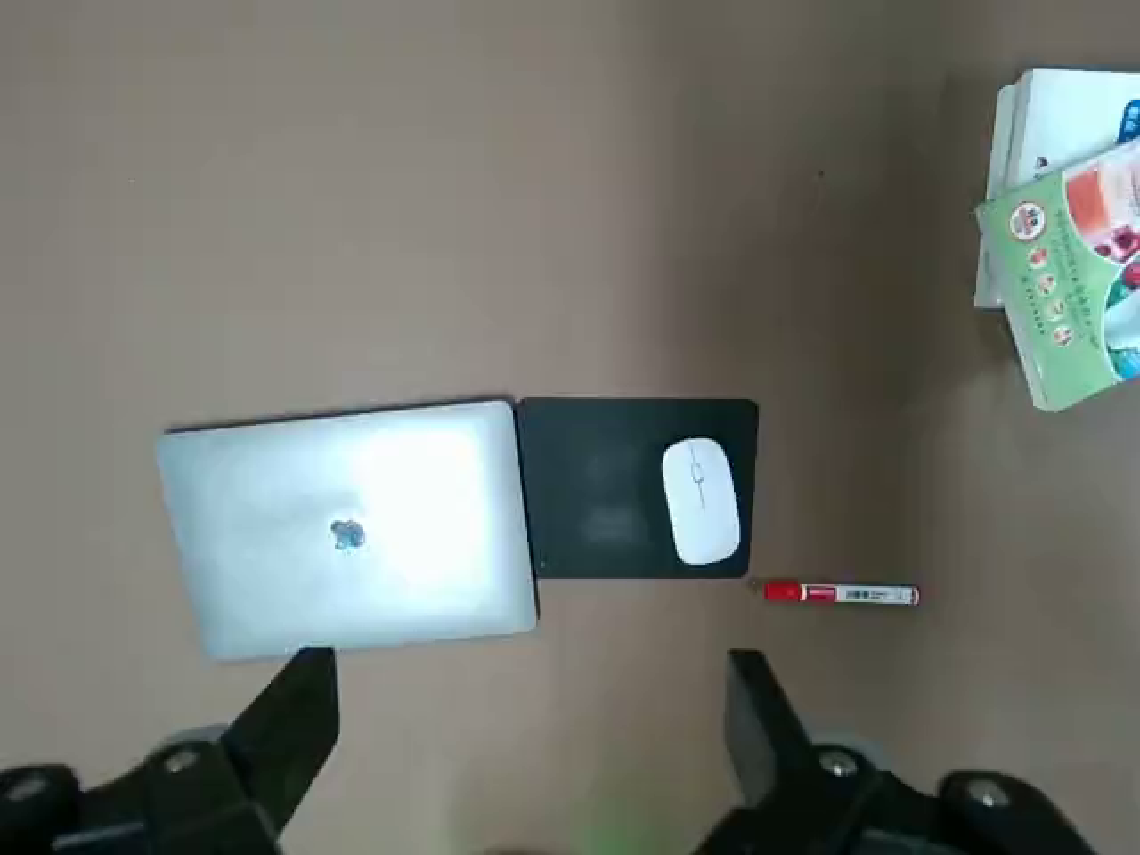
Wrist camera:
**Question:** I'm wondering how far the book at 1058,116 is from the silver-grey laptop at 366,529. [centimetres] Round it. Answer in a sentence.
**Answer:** A string stretched from the silver-grey laptop at 366,529 to the book at 1058,116 would measure 64 centimetres.

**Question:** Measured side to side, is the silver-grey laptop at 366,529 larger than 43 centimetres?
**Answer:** no

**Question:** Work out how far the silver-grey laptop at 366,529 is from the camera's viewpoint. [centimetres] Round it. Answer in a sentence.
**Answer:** The estimated depth of the silver-grey laptop at 366,529 from the camera is 60 centimetres.

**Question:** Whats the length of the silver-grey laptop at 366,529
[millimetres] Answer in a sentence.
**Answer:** At full length, the silver-grey laptop at 366,529 measures close to 304 millimetres.

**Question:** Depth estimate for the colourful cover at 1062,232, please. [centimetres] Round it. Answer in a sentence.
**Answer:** The range from the camera to the colourful cover at 1062,232 is 53 centimetres.

